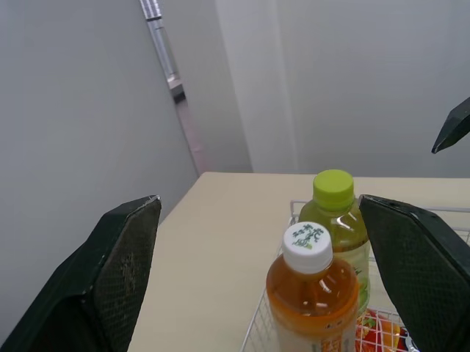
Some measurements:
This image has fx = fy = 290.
Would rotating the camera to the right push the white-capped orange bottle at [312, 287] further from the centre of view?
Answer:
no
To find the green-capped bottle at [333, 207] in a copy of this photo rotated 180 degrees, should you look on the left or right?
Answer:
left
In normalised coordinates running from -1 at the left edge to +1 at the right edge, is the white-capped orange bottle at [312, 287]'s horizontal coordinate positive or negative?
Answer:
positive
